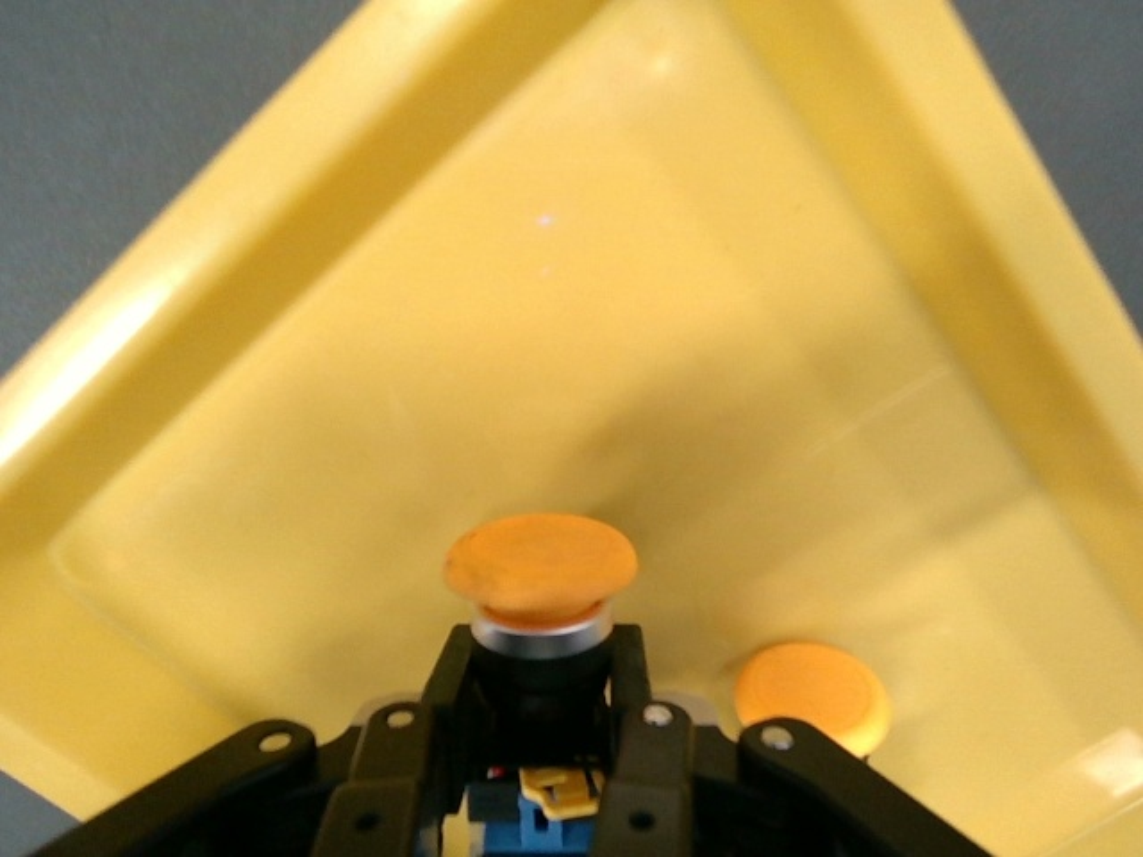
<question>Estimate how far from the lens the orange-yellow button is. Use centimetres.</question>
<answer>Approx. 13.9 cm.</answer>
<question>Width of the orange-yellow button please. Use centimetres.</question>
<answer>Approx. 3.9 cm.</answer>
